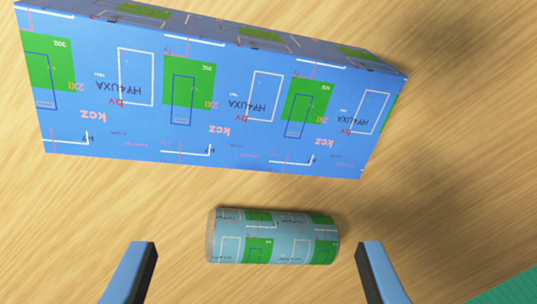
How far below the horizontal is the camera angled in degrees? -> 55 degrees.
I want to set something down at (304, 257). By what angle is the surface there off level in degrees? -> 4 degrees.
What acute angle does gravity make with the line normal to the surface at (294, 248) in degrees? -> 26 degrees.
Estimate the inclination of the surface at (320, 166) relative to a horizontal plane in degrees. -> 0 degrees.
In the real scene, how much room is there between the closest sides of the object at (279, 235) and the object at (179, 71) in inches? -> 3in.
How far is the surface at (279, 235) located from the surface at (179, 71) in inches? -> 7in.
